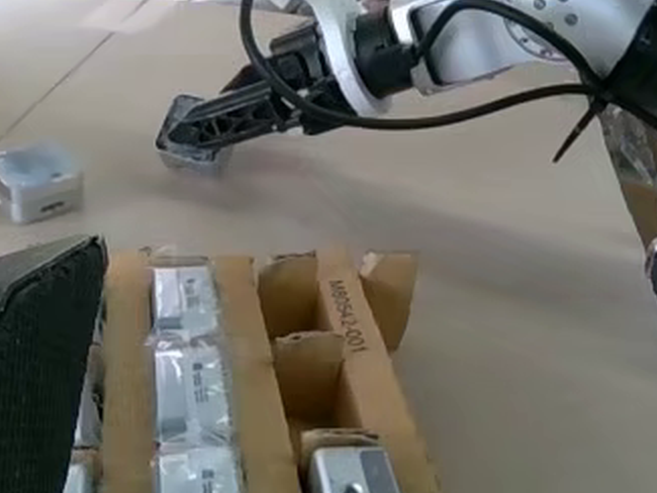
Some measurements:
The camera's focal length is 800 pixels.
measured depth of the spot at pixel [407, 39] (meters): 0.381
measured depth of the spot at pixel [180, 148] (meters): 0.448
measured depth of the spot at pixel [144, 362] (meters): 0.276
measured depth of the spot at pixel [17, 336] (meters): 0.074
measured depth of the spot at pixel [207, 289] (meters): 0.298
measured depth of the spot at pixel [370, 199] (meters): 0.446
